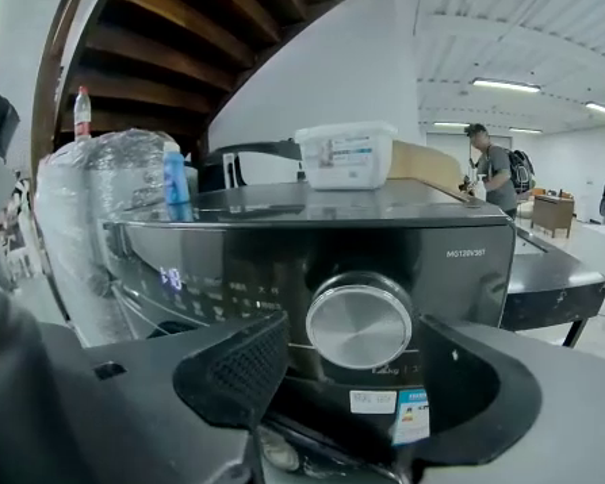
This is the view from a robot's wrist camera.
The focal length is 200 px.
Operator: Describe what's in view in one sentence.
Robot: A gripper's two black fingers are in front of a dark washing machine's control panel, with a plastic tub and a bottle of blue liquid on top and a person wearing a backpack in the background.
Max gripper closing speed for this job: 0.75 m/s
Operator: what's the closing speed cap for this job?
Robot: 0.75 m/s
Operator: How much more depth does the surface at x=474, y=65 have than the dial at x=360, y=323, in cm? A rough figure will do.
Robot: That's about 158 cm.
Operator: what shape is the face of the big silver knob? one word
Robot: Round
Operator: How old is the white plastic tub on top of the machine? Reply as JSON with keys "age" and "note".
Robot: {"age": null, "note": "can't tell the tub's age from a photo"}
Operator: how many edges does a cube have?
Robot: 12 edges
